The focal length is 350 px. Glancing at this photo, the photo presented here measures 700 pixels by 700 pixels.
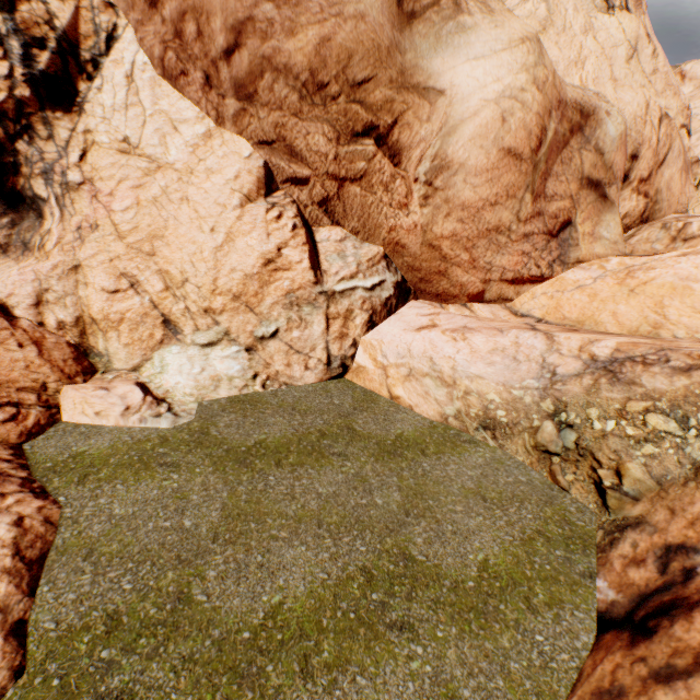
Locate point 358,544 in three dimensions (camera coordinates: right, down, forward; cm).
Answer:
(12, 289, 520)

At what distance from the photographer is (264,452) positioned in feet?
21.5

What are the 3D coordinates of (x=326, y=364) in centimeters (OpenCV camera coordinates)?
(-63, 40, 940)

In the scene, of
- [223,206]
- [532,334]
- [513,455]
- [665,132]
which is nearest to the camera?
[513,455]

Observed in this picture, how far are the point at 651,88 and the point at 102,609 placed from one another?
22087 millimetres

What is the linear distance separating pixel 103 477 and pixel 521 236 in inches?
450

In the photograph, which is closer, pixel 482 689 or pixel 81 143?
pixel 482 689

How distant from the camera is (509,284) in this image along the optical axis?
11203mm

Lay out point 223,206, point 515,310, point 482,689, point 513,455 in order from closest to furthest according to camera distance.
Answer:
point 482,689
point 513,455
point 223,206
point 515,310

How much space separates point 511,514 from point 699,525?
236 centimetres

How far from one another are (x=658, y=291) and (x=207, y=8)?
44.2 ft

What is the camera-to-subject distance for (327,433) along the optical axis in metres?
7.45

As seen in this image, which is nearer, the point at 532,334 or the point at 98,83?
the point at 532,334

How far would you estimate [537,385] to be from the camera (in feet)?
23.7

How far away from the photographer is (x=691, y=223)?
1065cm

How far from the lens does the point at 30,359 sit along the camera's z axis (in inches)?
274

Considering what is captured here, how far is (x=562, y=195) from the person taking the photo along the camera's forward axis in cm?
1058

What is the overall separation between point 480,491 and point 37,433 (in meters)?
8.03

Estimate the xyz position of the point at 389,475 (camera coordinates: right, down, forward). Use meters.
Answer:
(0.76, 2.37, 6.63)

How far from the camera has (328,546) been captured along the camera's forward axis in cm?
509

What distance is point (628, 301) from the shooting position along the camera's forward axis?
355 inches

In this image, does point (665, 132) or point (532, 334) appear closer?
point (532, 334)

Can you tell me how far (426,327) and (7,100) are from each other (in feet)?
38.9
